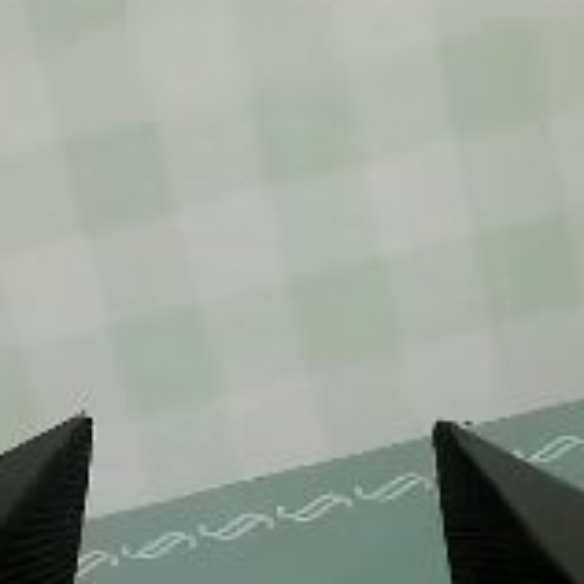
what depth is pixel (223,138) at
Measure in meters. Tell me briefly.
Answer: The camera sees pixel (223,138) at a depth of 0.352 m.
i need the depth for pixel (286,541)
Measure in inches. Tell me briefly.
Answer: Pixel (286,541) is at a depth of 14.7 in.
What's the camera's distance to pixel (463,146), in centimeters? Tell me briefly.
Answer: From where the picture was taken, pixel (463,146) is about 35.3 cm away.
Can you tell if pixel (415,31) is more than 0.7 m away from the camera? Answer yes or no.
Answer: No.
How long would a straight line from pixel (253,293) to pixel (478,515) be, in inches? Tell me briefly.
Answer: As the crow flies, pixel (253,293) to pixel (478,515) is 10.3 in.
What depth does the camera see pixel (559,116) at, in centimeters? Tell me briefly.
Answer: From the viewpoint of this photo, pixel (559,116) is 35.2 cm away.
